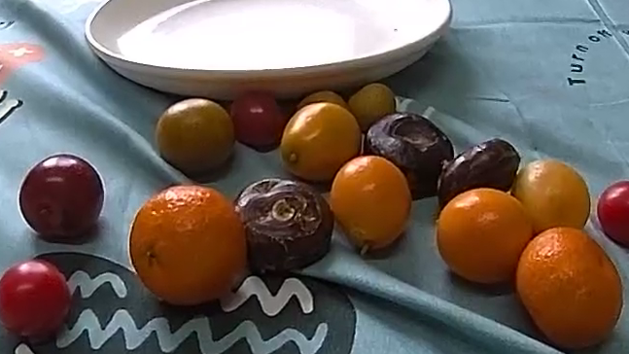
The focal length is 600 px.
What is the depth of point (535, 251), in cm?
19.5
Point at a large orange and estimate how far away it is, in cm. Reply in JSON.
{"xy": [190, 237], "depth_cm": 21.8}
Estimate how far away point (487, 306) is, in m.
0.219
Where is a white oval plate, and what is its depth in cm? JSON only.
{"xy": [265, 21], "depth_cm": 42.9}
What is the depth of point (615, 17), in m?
0.394
